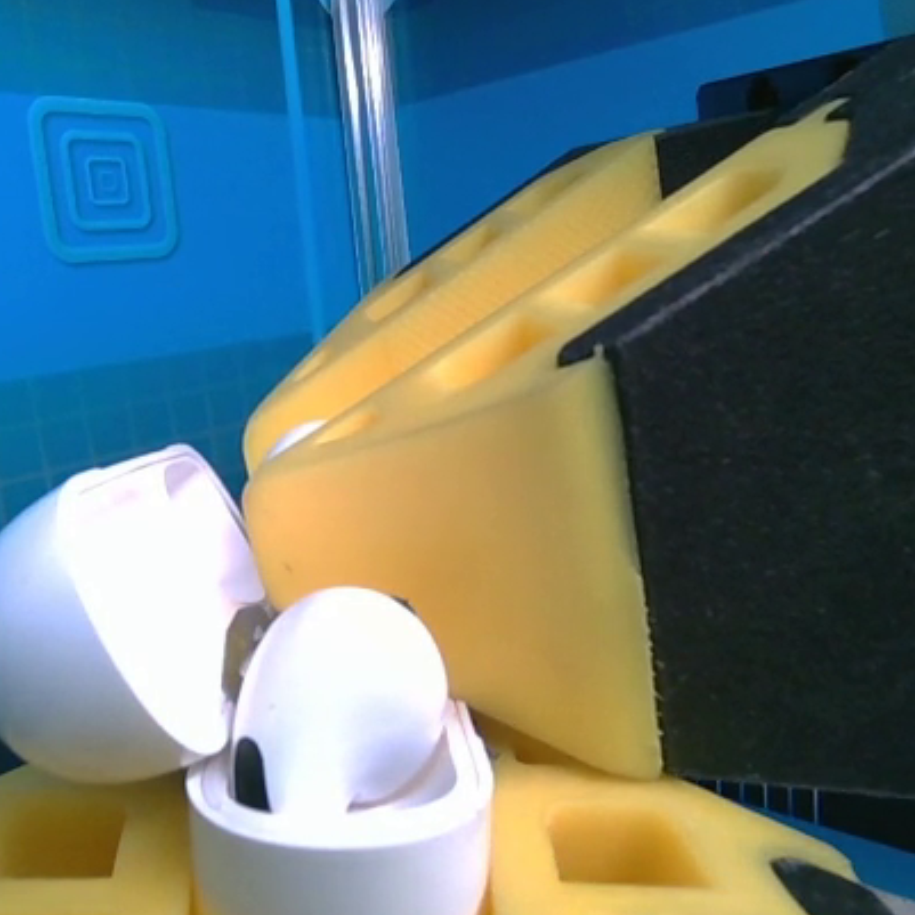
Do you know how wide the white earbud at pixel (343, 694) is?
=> The breadth of the white earbud at pixel (343, 694) is about 0.6 inches.
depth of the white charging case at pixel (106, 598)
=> The white charging case at pixel (106, 598) sits 2.5 inches from the camera.
